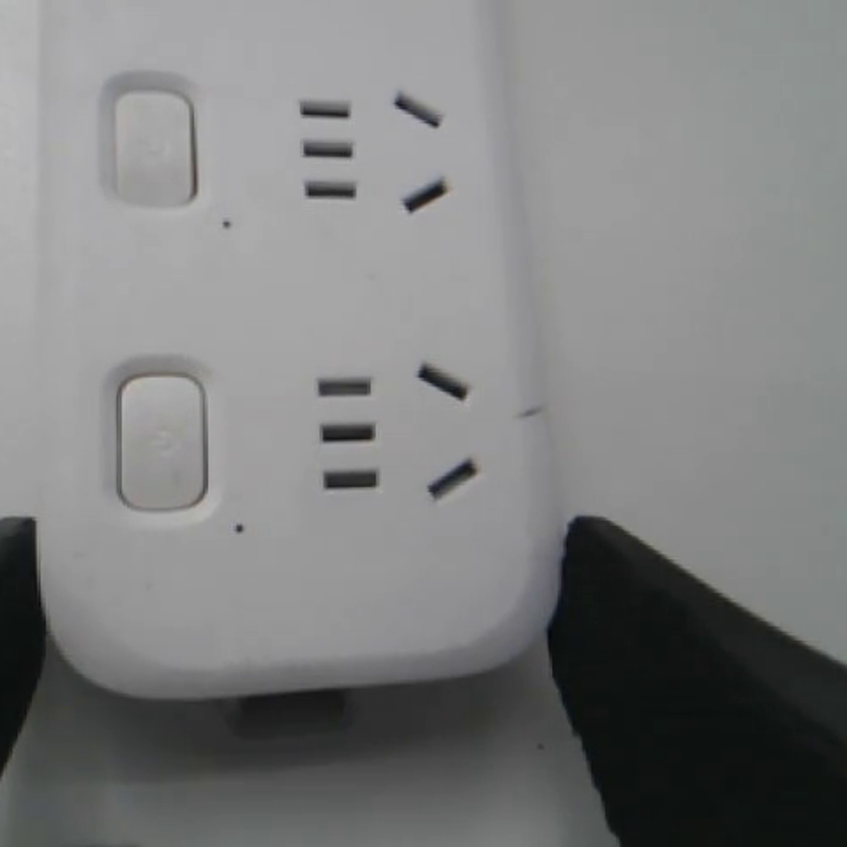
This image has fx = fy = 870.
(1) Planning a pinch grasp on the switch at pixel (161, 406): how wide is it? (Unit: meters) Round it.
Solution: Best guess: 0.01 meters.
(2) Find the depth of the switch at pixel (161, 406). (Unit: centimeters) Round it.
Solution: Roughly 11 centimeters.
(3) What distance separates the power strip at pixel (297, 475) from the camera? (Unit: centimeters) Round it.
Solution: About 11 centimeters.
